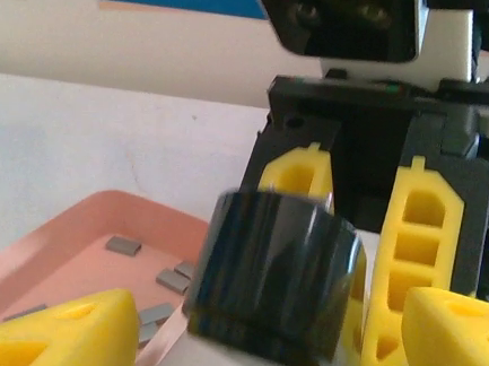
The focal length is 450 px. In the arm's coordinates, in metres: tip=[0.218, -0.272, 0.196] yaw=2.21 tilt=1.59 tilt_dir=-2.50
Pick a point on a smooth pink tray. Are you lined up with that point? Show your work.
Smooth pink tray: pixel (49, 254)
Spot straight below the gripper: below the picture
Gap right in the picture ≈ -0.150 m
Gap up in the picture ≈ 0.192 m
Picture right, in the arm's axes = (cos(yaw), sin(yaw)) = (cos(2.21), sin(2.21)) = (-0.597, 0.803)
Picture up, in the arm's axes = (-sin(yaw), cos(yaw)) = (-0.803, -0.597)
Move = gap right * picture right + gap up * picture up = -0.150 * (-0.597, 0.803) + 0.192 * (-0.803, -0.597) = (-0.065, -0.235) m
Target = tip + move = (0.218, -0.272) + (-0.065, -0.235) = (0.153, -0.507) m
Distance to move = sqrt((-0.065)^2 + (-0.235)^2) = 0.244 m
Lined up (within 0.02 m)? 0.244 >= 0.02, so no
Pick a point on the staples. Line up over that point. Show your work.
Staples: pixel (123, 244)
Spot straight below the gripper: below the picture
Gap right in the picture ≈ -0.105 m
Gap up in the picture ≈ 0.230 m
Picture right, in the arm's axes = (cos(yaw), sin(yaw)) = (cos(2.21), sin(2.21)) = (-0.597, 0.803)
Picture up, in the arm's axes = (-sin(yaw), cos(yaw)) = (-0.803, -0.597)
Move = gap right * picture right + gap up * picture up = -0.105 * (-0.597, 0.803) + 0.230 * (-0.803, -0.597) = (-0.122, -0.222) m
Target = tip + move = (0.218, -0.272) + (-0.122, -0.222) = (0.096, -0.494) m
Distance to move = sqrt((-0.122)^2 + (-0.222)^2) = 0.253 m
Already lined up (within 0.02 m)? 0.253 >= 0.02, so no
